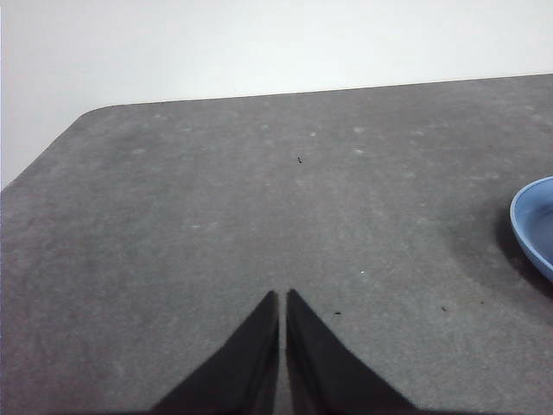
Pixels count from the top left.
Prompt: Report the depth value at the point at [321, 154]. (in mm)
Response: 491 millimetres

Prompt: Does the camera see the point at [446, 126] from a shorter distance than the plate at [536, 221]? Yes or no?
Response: no

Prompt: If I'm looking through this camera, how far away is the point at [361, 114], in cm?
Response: 60.1 centimetres

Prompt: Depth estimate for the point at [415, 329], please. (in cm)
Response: 25.9 centimetres

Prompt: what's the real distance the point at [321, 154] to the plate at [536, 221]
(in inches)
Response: 9.4 inches

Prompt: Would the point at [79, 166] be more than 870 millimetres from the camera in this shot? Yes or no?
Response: no

